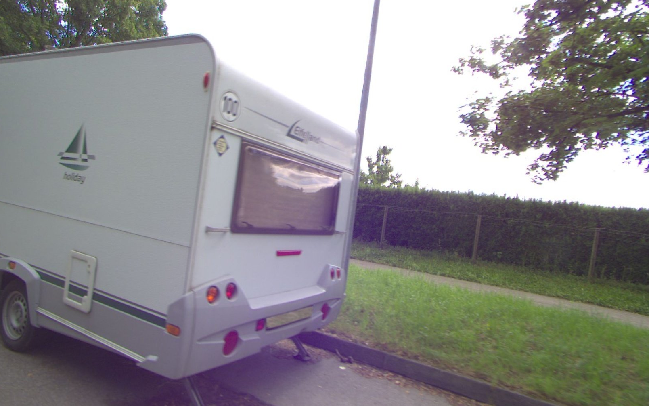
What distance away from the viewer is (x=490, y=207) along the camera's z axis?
43.3ft

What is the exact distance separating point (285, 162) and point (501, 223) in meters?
11.6

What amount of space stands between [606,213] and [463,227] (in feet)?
13.3

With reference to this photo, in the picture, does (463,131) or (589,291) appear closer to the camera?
(463,131)

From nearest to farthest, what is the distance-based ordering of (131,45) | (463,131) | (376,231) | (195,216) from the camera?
(195,216), (131,45), (463,131), (376,231)

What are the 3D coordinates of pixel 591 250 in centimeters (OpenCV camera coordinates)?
(792, 137, 1178)

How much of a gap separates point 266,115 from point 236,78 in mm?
374

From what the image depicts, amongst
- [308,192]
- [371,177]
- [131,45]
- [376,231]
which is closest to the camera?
[131,45]

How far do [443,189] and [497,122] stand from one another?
8681 mm

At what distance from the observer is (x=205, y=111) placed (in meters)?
2.43

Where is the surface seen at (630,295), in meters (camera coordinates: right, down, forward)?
(8.14, 2.37, 10.52)

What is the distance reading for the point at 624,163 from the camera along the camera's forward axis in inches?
164

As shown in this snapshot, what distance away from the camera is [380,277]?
22.8 feet

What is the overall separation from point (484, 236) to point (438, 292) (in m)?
7.83

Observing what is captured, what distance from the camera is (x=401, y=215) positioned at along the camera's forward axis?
14557 millimetres

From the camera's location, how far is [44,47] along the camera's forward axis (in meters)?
3.33

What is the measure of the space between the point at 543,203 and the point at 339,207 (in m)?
10.9

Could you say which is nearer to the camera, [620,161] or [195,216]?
[195,216]

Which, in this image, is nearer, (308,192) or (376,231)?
(308,192)

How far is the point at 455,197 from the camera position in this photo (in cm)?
1377

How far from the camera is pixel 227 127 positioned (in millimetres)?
2514

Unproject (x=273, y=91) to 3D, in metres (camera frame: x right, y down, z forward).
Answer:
(-0.37, -0.77, 2.87)

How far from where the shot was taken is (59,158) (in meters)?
3.14
